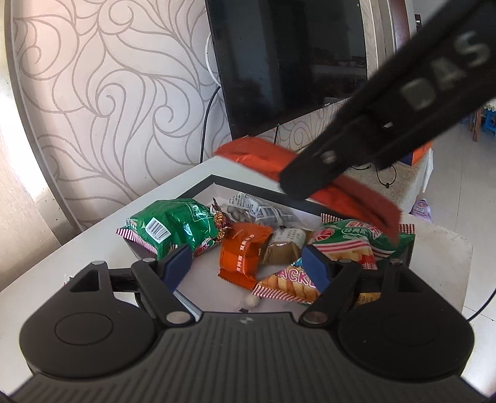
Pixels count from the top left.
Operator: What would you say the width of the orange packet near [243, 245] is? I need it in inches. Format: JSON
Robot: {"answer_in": 1.6}
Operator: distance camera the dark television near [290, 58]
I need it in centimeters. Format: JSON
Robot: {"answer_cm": 61.8}
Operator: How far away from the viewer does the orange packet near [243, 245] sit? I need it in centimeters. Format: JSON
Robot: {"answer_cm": 21.6}
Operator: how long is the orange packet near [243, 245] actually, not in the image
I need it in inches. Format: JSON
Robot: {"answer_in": 2.5}
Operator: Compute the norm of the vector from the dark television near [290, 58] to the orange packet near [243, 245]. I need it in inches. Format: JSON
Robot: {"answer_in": 24.9}
